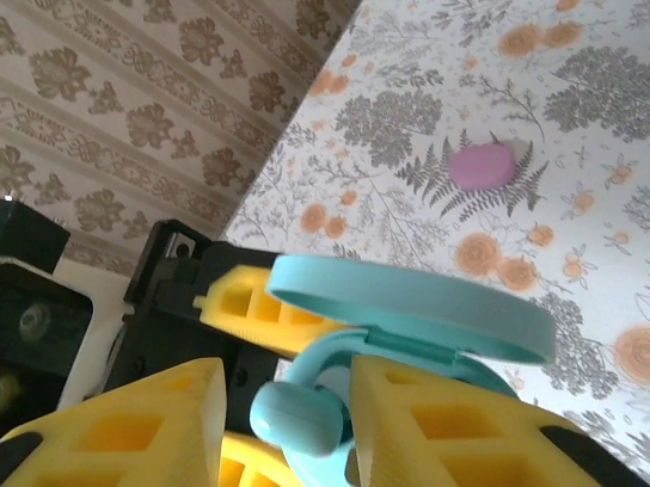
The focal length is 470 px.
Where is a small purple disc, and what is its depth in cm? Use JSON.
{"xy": [482, 167], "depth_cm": 44.1}
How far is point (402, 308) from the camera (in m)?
0.085
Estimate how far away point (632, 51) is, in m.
0.413
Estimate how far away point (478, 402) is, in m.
0.070
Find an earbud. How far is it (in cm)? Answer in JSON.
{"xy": [295, 418], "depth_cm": 10.3}
